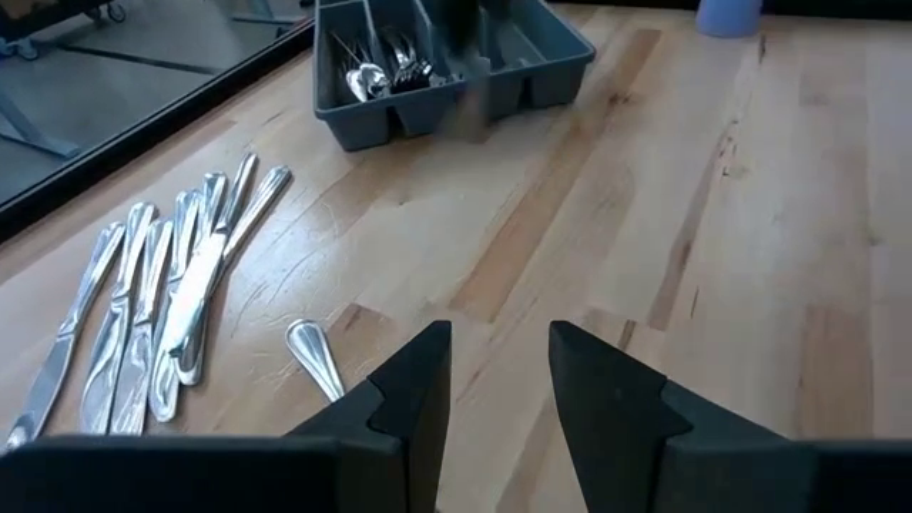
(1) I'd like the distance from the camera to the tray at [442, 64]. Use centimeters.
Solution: 47.5
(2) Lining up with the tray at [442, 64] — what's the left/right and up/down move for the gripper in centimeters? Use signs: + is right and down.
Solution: [-2.9, -8.3]
